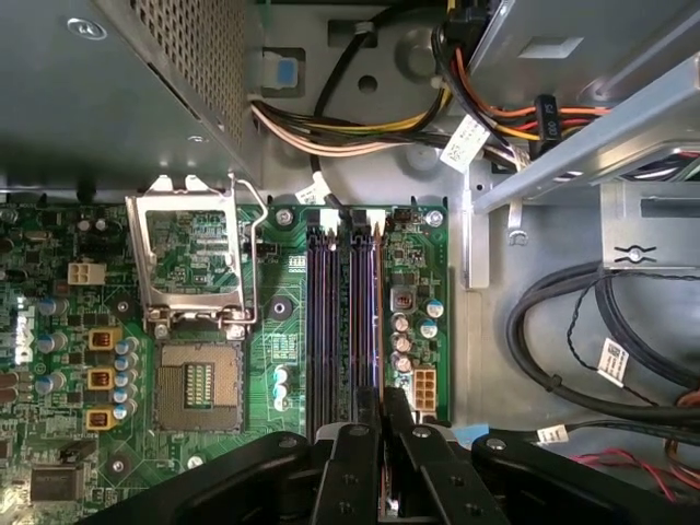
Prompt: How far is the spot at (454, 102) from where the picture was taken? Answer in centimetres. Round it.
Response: 21 centimetres

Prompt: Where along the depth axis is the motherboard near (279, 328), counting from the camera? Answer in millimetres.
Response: 206 millimetres

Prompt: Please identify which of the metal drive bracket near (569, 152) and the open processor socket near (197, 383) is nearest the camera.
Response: the metal drive bracket

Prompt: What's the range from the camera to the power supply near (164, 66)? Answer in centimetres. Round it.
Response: 10 centimetres

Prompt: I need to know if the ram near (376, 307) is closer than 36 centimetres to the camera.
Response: yep

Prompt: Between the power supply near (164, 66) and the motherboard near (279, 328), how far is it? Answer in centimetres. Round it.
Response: 13 centimetres

